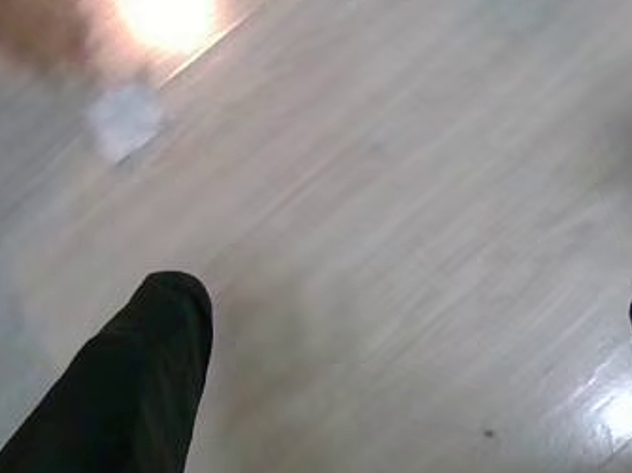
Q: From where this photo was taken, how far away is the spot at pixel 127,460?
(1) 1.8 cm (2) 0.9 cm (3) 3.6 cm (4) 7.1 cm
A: (4)
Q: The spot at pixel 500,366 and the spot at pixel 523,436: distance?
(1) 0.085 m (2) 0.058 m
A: (2)
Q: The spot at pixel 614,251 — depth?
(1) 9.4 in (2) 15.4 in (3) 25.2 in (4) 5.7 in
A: (3)
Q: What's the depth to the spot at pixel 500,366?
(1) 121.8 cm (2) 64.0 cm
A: (2)
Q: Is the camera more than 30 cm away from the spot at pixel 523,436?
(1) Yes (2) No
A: (1)
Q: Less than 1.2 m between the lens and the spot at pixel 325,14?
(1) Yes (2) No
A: (1)
